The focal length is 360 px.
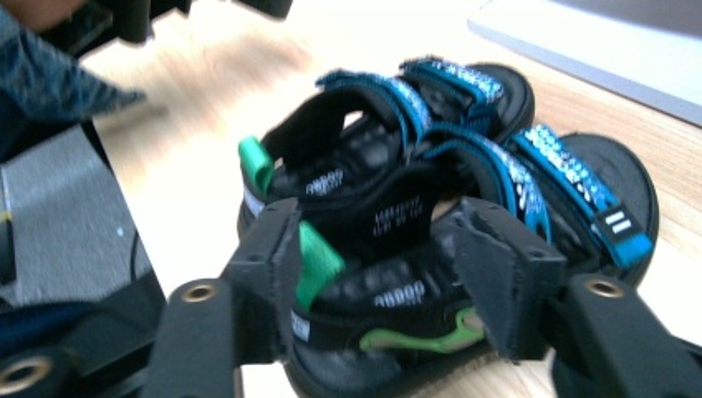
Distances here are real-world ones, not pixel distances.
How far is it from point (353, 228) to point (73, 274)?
1.198 m

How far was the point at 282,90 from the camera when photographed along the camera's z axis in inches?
12.24

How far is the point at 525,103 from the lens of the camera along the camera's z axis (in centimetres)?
20.4

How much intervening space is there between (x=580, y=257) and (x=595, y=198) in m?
0.024

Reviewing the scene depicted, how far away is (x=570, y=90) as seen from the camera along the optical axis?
0.823 ft

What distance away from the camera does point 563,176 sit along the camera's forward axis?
145mm

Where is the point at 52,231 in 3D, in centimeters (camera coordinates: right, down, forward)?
(-95.8, 10.5, 114.7)

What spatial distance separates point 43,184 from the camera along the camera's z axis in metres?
1.289

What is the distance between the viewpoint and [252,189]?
6.20 inches

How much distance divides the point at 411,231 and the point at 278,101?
0.183m

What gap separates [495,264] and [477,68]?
18.4 cm

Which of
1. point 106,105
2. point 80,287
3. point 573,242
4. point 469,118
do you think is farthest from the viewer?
point 80,287

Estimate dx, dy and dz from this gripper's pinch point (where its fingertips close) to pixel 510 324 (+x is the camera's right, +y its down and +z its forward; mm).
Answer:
(24, 19, -39)

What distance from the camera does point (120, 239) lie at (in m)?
1.076

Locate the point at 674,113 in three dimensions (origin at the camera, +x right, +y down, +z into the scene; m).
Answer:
(0.199, -0.052, 0.220)

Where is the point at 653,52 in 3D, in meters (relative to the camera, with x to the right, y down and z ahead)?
(0.207, -0.100, 0.244)

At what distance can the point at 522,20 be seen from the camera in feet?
0.957

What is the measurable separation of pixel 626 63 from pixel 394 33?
0.590 feet

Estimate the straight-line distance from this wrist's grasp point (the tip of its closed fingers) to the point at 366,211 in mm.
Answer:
54

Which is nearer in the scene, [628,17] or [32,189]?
[628,17]

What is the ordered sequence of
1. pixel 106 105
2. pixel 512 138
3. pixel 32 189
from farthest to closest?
pixel 32 189 → pixel 106 105 → pixel 512 138

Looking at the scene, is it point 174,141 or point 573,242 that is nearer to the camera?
point 573,242

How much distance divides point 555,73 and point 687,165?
0.103 m

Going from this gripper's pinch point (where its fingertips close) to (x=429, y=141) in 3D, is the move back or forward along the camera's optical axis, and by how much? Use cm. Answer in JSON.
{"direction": "forward", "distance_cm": 4.8}

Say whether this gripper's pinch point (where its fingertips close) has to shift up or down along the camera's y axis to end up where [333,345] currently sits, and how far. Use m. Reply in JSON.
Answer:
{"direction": "down", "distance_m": 0.052}

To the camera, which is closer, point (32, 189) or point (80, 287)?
point (80, 287)

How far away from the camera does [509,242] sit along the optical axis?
0.245 ft
